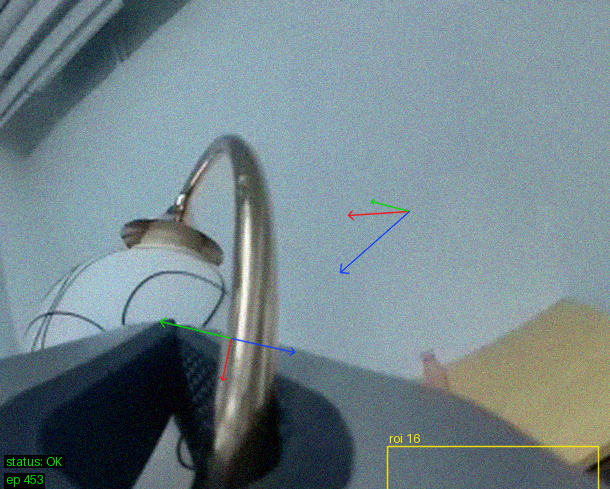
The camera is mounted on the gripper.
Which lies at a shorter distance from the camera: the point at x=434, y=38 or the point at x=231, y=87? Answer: The point at x=434, y=38
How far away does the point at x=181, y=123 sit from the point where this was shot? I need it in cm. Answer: 137 centimeters
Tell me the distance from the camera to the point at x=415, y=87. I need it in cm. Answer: 112 centimeters
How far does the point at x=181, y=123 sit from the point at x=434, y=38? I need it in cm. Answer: 118 centimeters
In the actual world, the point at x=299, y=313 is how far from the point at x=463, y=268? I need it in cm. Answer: 60 centimeters
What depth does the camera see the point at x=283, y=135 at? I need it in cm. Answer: 125 centimeters
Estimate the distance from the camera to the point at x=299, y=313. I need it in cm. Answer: 128 centimeters
